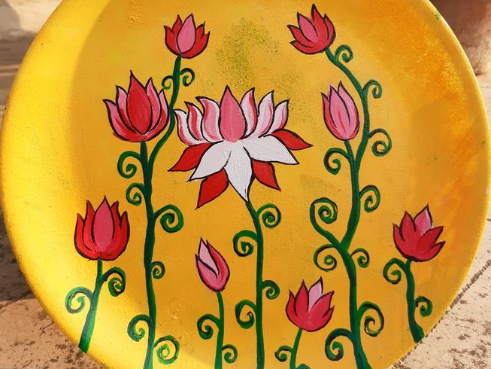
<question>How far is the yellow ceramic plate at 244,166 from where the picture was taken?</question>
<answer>57.3 cm</answer>
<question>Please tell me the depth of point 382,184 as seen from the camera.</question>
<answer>56.7 cm</answer>
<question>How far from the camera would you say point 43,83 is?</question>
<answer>55.5 cm</answer>
